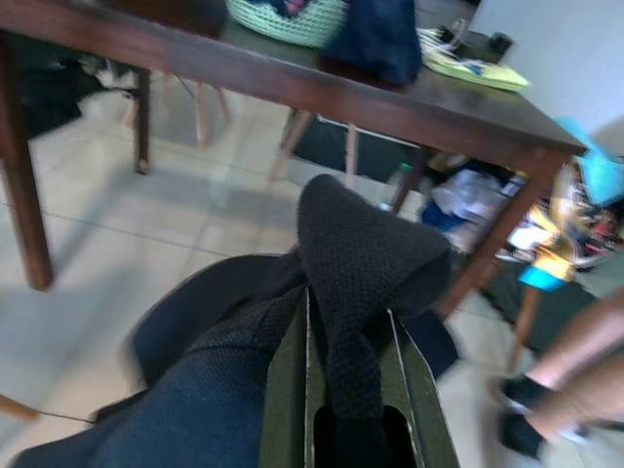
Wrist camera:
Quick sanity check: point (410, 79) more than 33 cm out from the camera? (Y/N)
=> Y
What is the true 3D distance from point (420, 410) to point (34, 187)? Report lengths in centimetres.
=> About 101 cm
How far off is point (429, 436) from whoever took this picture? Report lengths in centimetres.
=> About 6 cm
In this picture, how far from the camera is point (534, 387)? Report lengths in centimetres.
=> About 105 cm
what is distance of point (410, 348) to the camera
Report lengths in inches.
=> About 3 in
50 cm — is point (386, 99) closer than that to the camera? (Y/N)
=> N
